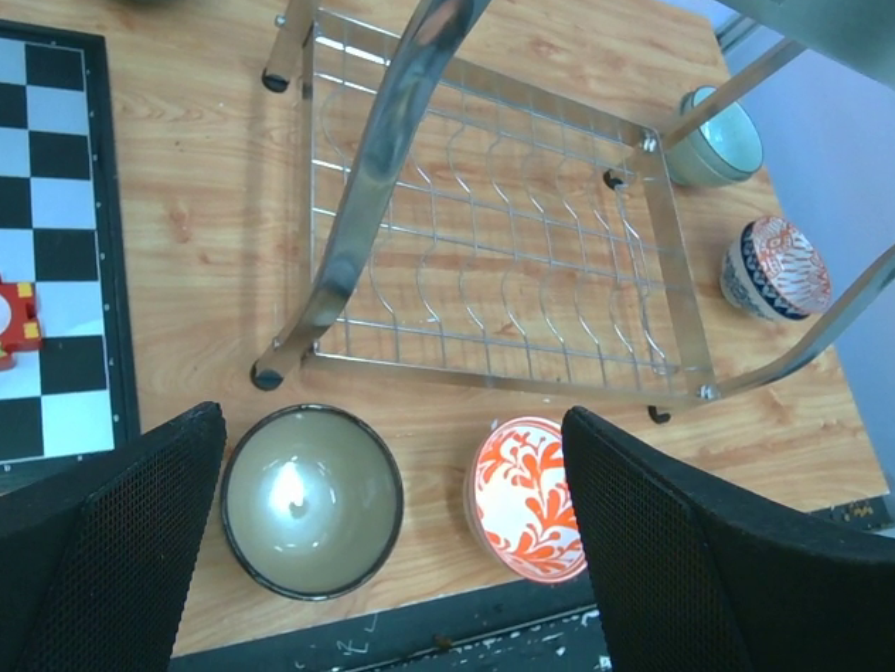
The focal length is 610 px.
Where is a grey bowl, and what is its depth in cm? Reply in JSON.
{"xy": [313, 484], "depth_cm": 40.8}
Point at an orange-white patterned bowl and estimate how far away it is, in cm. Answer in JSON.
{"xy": [517, 492], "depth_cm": 47.1}
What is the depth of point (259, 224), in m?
0.47
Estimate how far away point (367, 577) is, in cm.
35.2
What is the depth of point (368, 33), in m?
0.49
